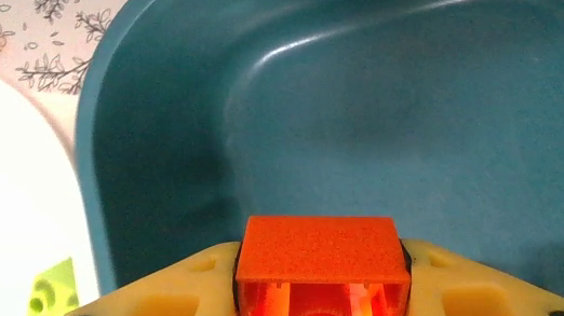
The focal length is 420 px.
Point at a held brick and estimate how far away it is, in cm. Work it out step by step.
Position in the image: (322, 273)
Edges: (237, 290), (408, 290)
Span in the image = 408 - 237 = 171 px
True span ≈ 2.9 cm
Depth = focal length × true span / span in the image = 420 × 2.9 / 171 = 7.1 cm
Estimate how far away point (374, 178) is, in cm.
15.3
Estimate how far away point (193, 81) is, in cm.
14.0
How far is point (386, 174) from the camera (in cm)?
15.2
